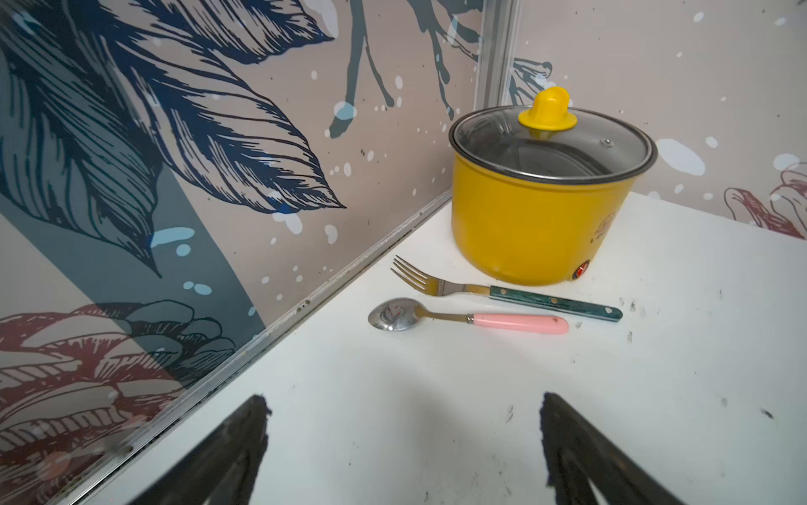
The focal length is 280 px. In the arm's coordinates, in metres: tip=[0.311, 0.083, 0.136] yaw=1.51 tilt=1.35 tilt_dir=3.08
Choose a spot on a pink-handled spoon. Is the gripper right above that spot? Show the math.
Pink-handled spoon: pixel (472, 319)
Where the gripper would land: (406, 503)
Offset right in the picture ≈ 0.064 m
Offset up in the picture ≈ 0.121 m
Picture right, in the arm's axes = (cos(yaw), sin(yaw)) = (cos(1.51), sin(1.51)) = (0.061, 0.998)
Picture up, in the arm's axes = (-sin(yaw), cos(yaw)) = (-0.998, 0.061)
Move = offset right * picture right + offset up * picture up = 0.064 * (0.061, 0.998) + 0.121 * (-0.998, 0.061) = (-0.117, 0.071) m
New position = tip + move = (0.311, 0.083) + (-0.117, 0.071) = (0.194, 0.154) m
Length of the move = sqrt((-0.117)^2 + 0.071^2) = 0.137 m
Lined up (within 0.02 m)? 0.137 >= 0.02, so no
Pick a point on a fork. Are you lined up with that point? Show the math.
Fork: pixel (502, 291)
Where the gripper would land: (406, 503)
Offset right in the picture ≈ 0.098 m
Offset up in the picture ≈ 0.147 m
Picture right, in the arm's axes = (cos(yaw), sin(yaw)) = (cos(1.51), sin(1.51)) = (0.061, 0.998)
Picture up, in the arm's axes = (-sin(yaw), cos(yaw)) = (-0.998, 0.061)
Move = offset right * picture right + offset up * picture up = 0.098 * (0.061, 0.998) + 0.147 * (-0.998, 0.061) = (-0.141, 0.107) m
New position = tip + move = (0.311, 0.083) + (-0.141, 0.107) = (0.170, 0.190) m
Length of the move = sqrt((-0.141)^2 + 0.107^2) = 0.177 m
Lined up (within 0.02 m)? 0.177 >= 0.02, so no
